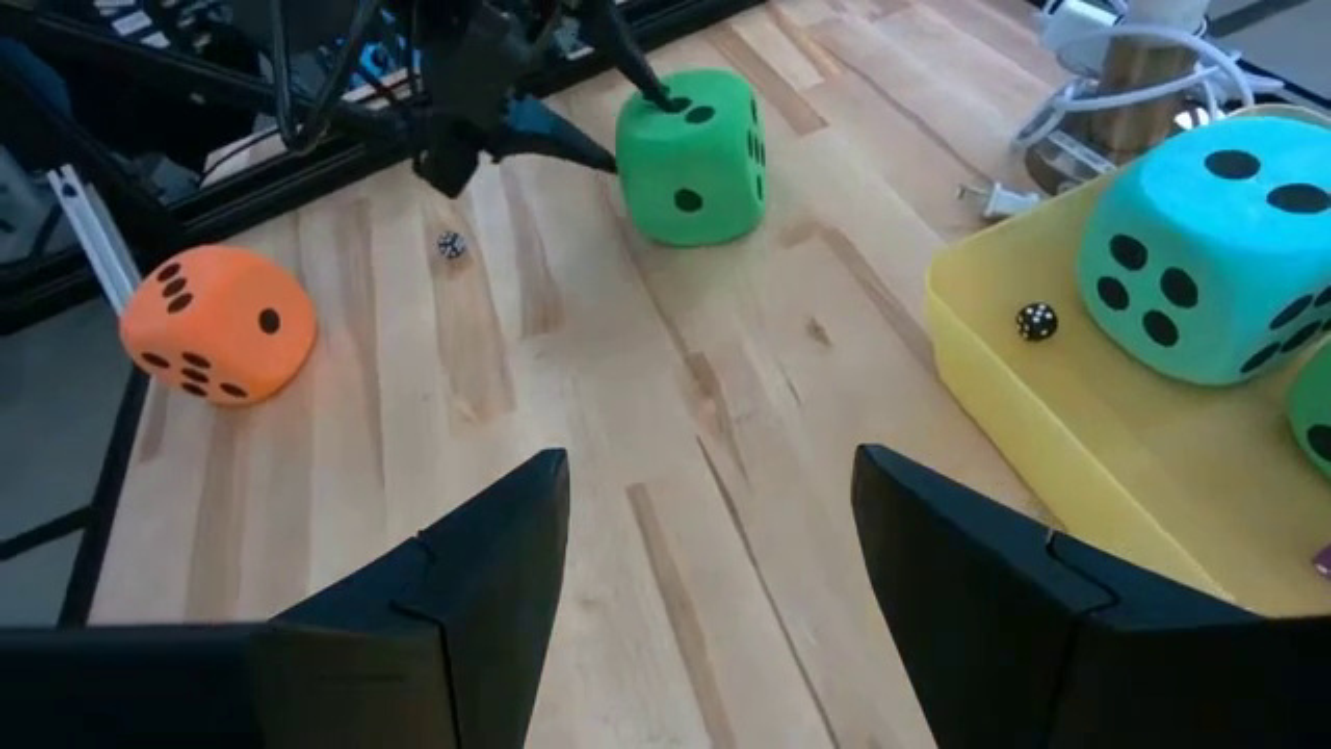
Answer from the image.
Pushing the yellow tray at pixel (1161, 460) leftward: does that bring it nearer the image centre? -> yes
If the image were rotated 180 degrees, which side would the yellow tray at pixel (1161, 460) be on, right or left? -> left
